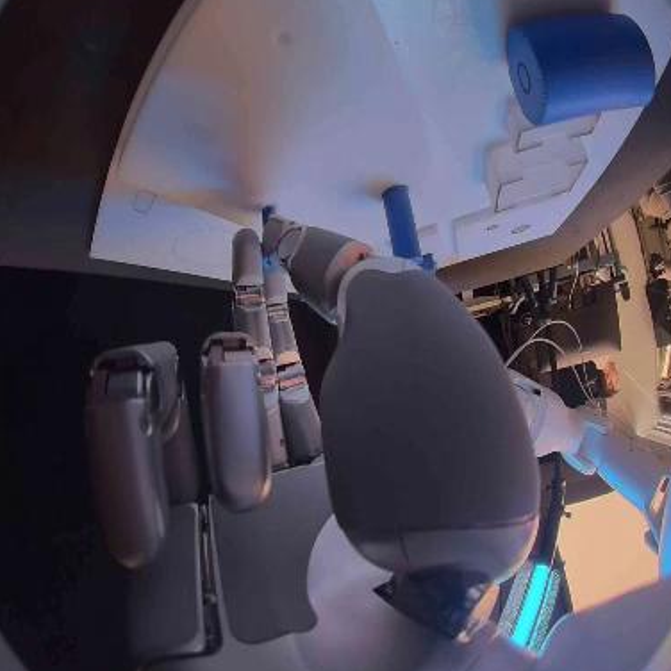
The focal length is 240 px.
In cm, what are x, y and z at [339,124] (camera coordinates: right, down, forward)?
(0.2, -7.7, 9.3)

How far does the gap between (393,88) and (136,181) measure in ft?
0.415

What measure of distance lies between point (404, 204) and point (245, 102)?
93 millimetres

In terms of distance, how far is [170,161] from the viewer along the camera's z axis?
85 millimetres

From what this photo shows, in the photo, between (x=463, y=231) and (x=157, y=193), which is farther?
(x=463, y=231)

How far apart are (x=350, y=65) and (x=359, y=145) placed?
0.042 m

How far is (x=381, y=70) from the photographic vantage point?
0.069m

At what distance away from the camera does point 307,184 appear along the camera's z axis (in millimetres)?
129

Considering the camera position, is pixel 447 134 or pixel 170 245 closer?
pixel 447 134

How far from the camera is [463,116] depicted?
0.092m

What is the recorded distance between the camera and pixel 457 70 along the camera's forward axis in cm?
6.8

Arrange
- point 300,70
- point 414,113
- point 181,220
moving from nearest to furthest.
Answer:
1. point 300,70
2. point 414,113
3. point 181,220

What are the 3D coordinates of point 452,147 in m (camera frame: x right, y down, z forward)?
(0.069, -0.087, 0.113)

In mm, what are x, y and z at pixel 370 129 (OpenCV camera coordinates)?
(17, -79, 98)

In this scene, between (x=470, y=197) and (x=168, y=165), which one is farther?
(x=470, y=197)

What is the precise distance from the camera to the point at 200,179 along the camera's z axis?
0.102m

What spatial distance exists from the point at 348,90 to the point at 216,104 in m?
0.053

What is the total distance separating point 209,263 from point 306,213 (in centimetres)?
10.8

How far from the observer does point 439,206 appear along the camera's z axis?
0.176 meters

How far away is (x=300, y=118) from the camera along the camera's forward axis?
86 mm

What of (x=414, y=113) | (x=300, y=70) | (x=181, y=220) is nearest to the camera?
(x=300, y=70)

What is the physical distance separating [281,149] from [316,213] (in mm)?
59

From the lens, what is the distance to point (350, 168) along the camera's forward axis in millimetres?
124
